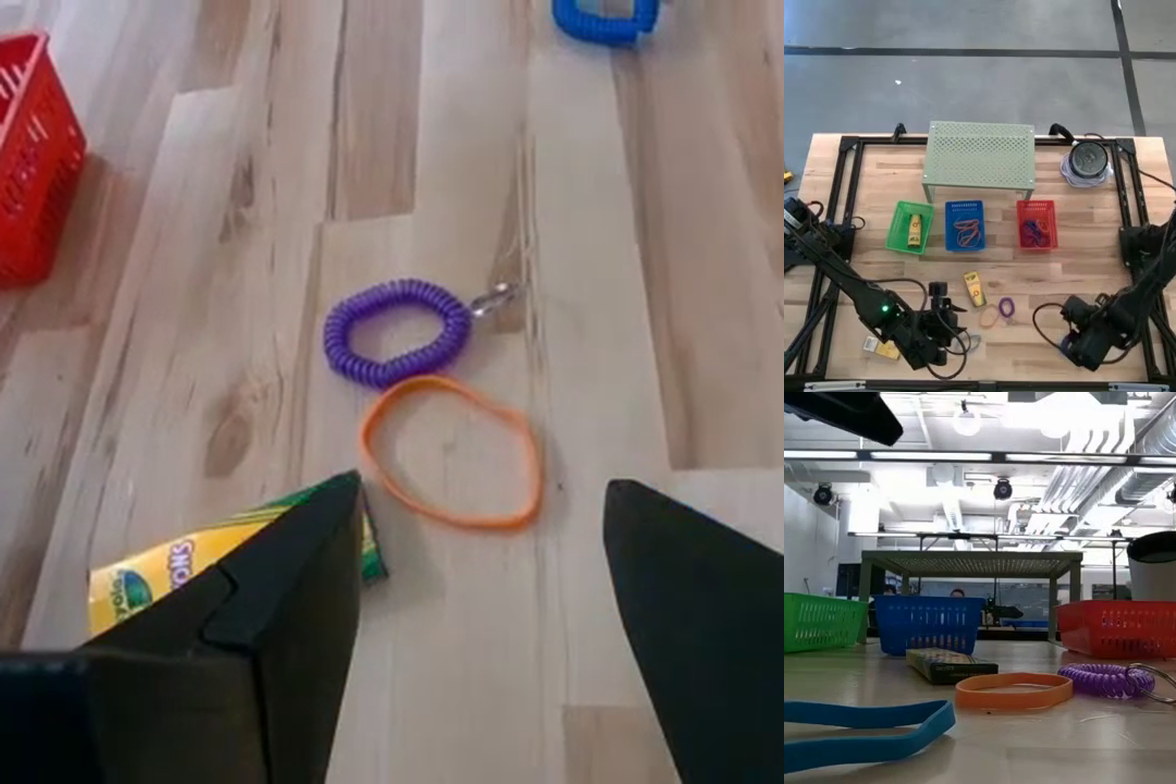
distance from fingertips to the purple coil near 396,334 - 17 cm
